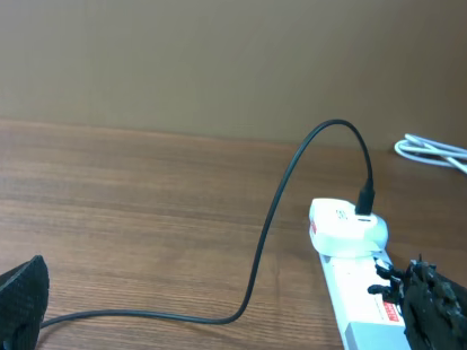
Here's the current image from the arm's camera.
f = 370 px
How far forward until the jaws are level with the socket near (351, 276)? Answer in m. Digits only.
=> 0.177
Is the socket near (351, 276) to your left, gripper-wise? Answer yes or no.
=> no
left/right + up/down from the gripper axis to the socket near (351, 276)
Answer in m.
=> right: 0.111 and down: 0.169
